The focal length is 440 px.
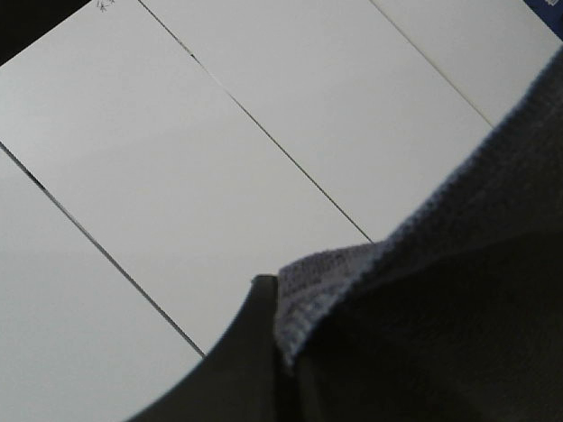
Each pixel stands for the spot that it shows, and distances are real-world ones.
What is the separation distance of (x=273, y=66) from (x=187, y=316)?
495mm

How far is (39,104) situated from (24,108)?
0.023 m

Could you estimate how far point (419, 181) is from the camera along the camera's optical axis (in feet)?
3.050

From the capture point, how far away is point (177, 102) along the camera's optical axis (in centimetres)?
80.4

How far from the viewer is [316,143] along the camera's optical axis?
0.871m

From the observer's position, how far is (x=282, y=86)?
2.820 ft

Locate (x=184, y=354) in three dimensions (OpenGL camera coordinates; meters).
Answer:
(-0.166, -0.245, -0.776)

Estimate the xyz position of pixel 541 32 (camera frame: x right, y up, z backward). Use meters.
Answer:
(0.610, 0.420, -1.037)

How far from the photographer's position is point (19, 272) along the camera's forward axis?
2.345ft

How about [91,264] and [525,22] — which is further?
[525,22]

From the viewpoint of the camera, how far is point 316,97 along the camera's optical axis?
0.876m

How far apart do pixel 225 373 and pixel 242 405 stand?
0.010m

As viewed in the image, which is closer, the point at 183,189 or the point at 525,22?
the point at 183,189

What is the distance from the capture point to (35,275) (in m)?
0.720

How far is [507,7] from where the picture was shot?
1.014 meters

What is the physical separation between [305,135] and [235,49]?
8.35 inches
